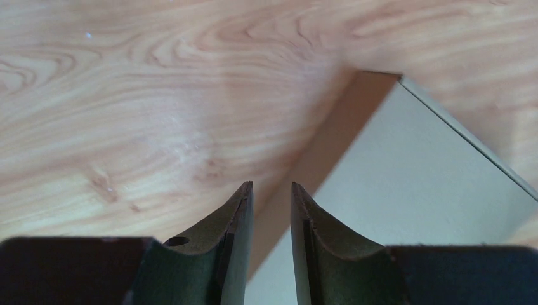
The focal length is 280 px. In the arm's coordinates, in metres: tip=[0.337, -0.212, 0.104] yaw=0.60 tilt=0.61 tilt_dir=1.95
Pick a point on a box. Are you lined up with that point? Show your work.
Box: pixel (398, 171)
Going straight down, the gripper lands at: (254, 143)
Gap right in the picture ≈ 0.097 m
Gap up in the picture ≈ -0.006 m
Picture right, in the arm's axes = (cos(yaw), sin(yaw)) = (cos(0.60), sin(0.60)) = (0.825, 0.565)
Picture up, in the arm's axes = (-sin(yaw), cos(yaw)) = (-0.565, 0.825)
Move = gap right × picture right + gap up × picture up = 0.097 × (0.825, 0.565) + (-0.006) × (-0.565, 0.825) = (0.083, 0.050) m
Target = tip + move = (0.337, -0.212) + (0.083, 0.050) = (0.420, -0.162) m
Length of the move = √(0.083² + 0.050²) = 0.097 m
Lined up (within 0.02 m)? 0.097 ≥ 0.02, so no
